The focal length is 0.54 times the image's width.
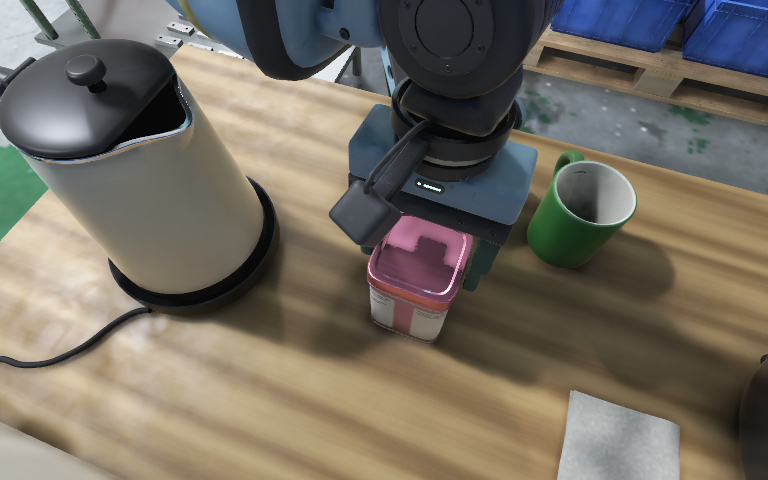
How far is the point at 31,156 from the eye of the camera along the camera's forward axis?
0.909 feet

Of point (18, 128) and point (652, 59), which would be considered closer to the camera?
point (18, 128)

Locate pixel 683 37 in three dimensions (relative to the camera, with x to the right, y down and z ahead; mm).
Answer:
(1174, -793, 1663)

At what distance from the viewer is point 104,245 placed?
1.193 feet

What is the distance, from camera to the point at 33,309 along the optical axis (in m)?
0.447

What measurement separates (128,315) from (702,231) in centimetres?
64.8

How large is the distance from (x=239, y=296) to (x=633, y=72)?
1969mm

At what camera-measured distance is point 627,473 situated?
37.4 cm

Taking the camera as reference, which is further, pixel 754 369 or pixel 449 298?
pixel 754 369

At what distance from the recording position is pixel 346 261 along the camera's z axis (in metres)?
0.477

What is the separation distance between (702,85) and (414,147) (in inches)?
82.97

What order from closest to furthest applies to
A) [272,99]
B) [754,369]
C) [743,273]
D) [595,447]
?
[595,447] → [754,369] → [743,273] → [272,99]

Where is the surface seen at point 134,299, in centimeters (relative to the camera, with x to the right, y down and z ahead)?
(-26.2, 6.3, 44.6)

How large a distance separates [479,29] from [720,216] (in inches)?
19.99

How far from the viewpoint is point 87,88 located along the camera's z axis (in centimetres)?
29.1

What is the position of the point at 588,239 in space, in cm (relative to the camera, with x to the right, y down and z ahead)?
(19.8, 0.0, 41.1)

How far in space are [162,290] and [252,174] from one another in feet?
0.611

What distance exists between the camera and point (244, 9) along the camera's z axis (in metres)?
0.190

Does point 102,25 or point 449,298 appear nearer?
point 449,298

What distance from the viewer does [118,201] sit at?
1.018ft

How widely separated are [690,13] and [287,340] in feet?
6.779

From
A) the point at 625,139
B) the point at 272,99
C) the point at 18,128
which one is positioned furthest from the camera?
the point at 625,139

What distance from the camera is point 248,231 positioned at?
1.402 feet
